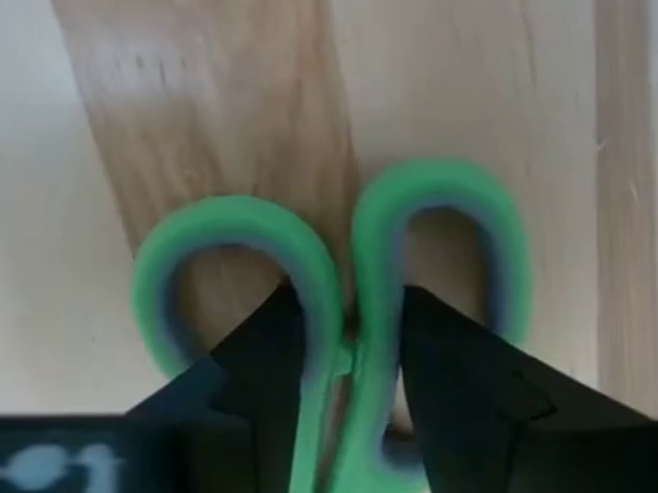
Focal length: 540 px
the small green-handled scissors at 375,291 depth (from camera) = 3 in
Image vertical correction to aim the fingers at the small green-handled scissors at 375,291 = up
